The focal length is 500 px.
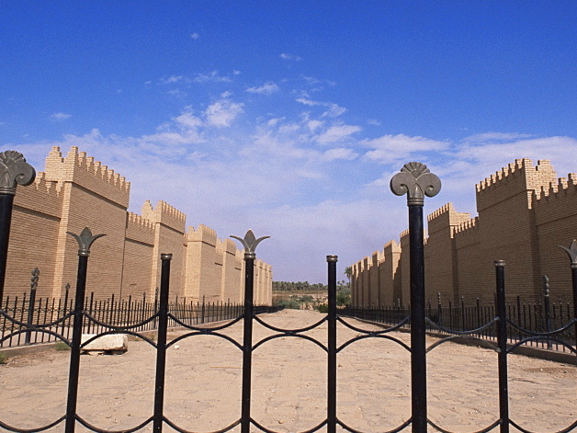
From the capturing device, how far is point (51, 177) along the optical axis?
18.7 m

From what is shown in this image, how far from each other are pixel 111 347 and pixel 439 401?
7.84 m

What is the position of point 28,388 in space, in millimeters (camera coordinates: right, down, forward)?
(-3784, 2488, 7487)

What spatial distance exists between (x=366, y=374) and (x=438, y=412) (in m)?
3.26

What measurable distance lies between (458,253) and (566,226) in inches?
388

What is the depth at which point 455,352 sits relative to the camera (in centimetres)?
1375

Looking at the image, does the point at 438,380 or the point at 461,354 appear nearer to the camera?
the point at 438,380

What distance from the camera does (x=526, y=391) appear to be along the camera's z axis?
7546 mm

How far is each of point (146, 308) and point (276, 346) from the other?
10.4 metres

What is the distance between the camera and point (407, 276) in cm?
3479

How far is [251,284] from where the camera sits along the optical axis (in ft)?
10.4

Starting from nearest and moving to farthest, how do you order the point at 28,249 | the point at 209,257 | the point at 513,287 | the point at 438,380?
1. the point at 438,380
2. the point at 28,249
3. the point at 513,287
4. the point at 209,257

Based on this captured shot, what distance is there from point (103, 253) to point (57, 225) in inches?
126

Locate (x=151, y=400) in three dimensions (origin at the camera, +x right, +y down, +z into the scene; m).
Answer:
(-1.79, 2.39, 6.72)

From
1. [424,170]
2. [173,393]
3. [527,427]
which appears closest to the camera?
[424,170]

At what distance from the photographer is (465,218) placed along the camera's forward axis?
2704 centimetres

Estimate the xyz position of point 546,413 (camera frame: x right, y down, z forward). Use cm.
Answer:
(306, 233, 606)

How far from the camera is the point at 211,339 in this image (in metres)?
16.8

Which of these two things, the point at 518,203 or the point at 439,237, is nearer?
the point at 518,203

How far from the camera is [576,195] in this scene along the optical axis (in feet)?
51.7

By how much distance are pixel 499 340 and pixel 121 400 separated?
17.1 ft

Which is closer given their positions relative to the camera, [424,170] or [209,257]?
[424,170]

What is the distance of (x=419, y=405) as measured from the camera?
2.97 metres
